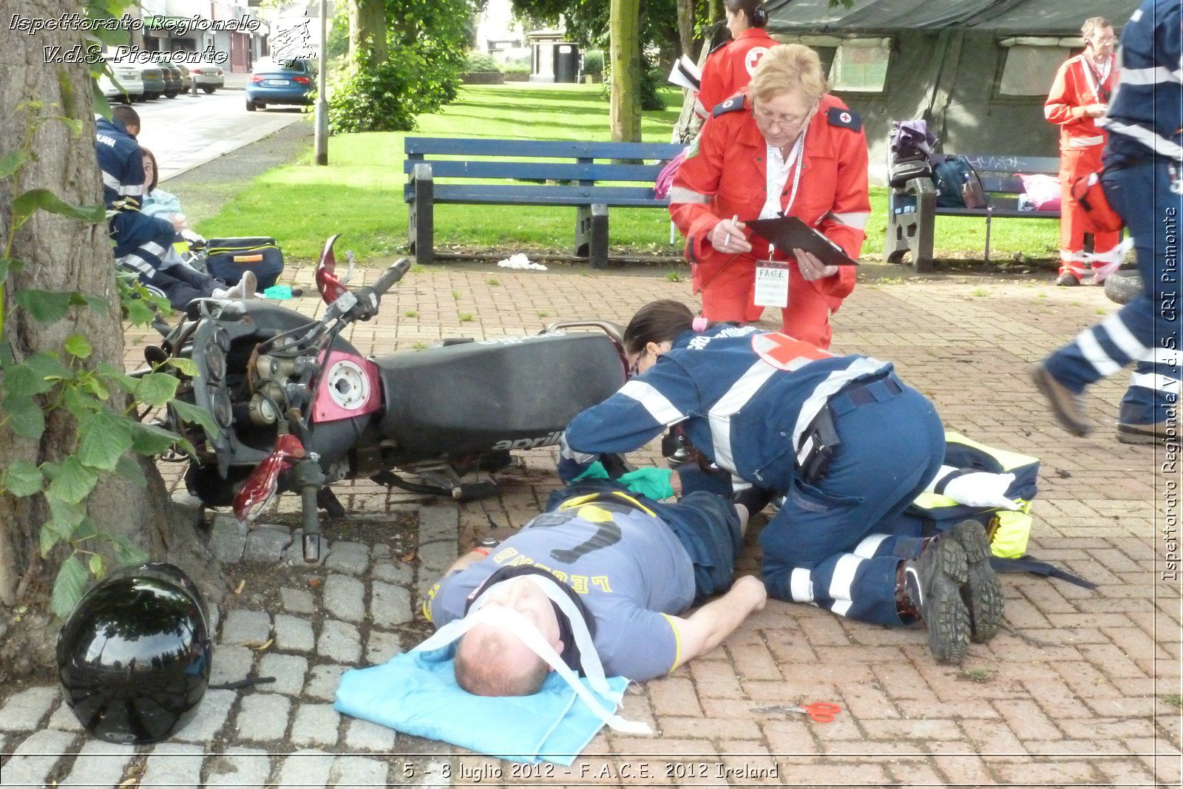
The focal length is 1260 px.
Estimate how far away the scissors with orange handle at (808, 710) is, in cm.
356.6
